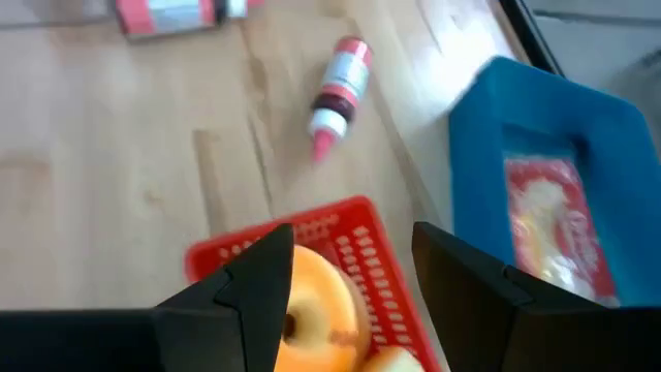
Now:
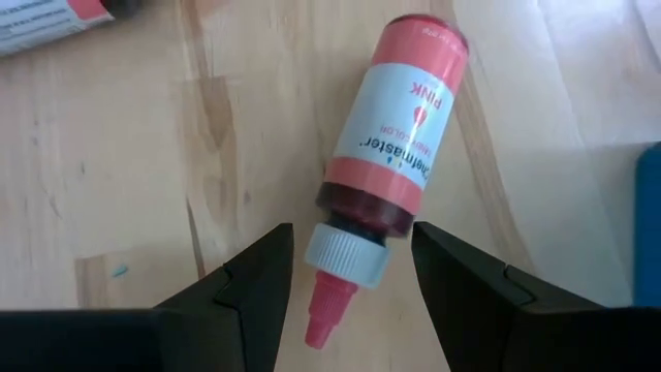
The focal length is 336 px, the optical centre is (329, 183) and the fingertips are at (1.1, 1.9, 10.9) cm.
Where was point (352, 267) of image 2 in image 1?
[334, 121]
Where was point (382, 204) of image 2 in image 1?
[343, 99]
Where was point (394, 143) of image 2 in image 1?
[345, 78]
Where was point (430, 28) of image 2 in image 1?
[355, 40]
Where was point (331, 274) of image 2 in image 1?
[325, 126]
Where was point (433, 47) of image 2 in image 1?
[357, 46]
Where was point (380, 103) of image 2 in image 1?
[339, 65]
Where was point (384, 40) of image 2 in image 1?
[337, 44]
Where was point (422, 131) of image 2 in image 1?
[356, 77]
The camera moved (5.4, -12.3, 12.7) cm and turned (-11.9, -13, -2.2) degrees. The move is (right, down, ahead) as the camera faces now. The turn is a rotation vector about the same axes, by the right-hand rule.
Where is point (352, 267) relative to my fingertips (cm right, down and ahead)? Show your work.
Same point in image 1: (334, 121)
Lens distortion: small
With the camera's turn undone = (334, 121) rotated by (11.9, 13, 2.2) degrees = (419, 43)
Shift in y = 43 - 267 = -224 px
Pixels from centre = 43 - 183 = -140 px
Depth = (focal length * move down - pixels from centre * move ahead) / shift = (336 * (-12.3) - (-140) * 12.7) / (-224) = (-4132.8 - (-1778)) / (-224) = -2354.8 / (-224) = 10.5 cm
Right of the camera = (x - centre x) * depth / focal length = (352 - 329) * 10.5 / 336 = 0.7 cm
Down from the camera = (y - centre y) * depth / focal length = (267 - 183) * 10.5 / 336 = 2.6 cm
From the fingertips = (right, down, depth) - fingertips = (0.7, 2.6, 10.5) - (1.1, 1.9, 10.9) = (-0.4, 0.7, -0.4) cm
If I closed now, would that point be between the fingertips? yes
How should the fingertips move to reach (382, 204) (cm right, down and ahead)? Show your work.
Same point in image 1: (343, 99)
Lens distortion: small
With the camera's turn undone = (343, 99) rotated by (11.9, 13, 2.2) degrees = (431, 16)
Shift in y = 16 - 204 = -188 px
Pixels from centre = 16 - 183 = -167 px
Depth = (focal length * move down - pixels from centre * move ahead) / shift = (336 * (-12.3) - (-167) * 12.7) / (-188) = (-4132.8 - (-2120.9)) / (-188) = -2011.9 / (-188) = 10.7 cm
Right of the camera = (x - centre x) * depth / focal length = (382 - 329) * 10.7 / 336 = 1.7 cm
Down from the camera = (y - centre y) * depth / focal length = (204 - 183) * 10.7 / 336 = 0.7 cm
From the fingertips = (right, down, depth) - fingertips = (1.7, 0.7, 10.7) - (1.1, 1.9, 10.9) = (0.6, -1.2, -0.2) cm
If I closed now, would that point be between the fingertips? maybe
